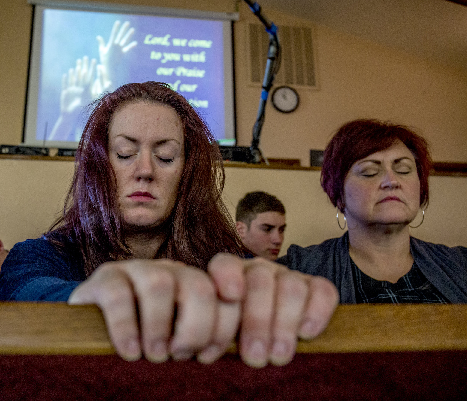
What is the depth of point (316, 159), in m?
3.648
